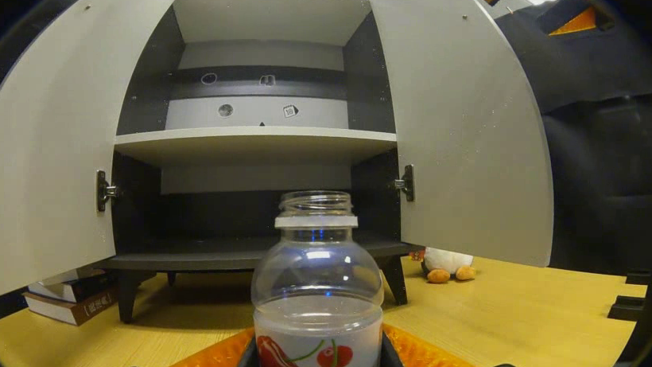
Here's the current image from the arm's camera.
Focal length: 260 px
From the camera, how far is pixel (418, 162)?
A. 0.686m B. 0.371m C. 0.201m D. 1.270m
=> B.
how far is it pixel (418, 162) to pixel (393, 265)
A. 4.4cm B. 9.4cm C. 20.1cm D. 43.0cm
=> C.
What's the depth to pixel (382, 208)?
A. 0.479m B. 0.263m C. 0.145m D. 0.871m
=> A.
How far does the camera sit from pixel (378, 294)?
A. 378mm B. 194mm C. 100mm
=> C.
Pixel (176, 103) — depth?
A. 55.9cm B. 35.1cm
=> A.
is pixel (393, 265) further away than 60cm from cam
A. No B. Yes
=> A.
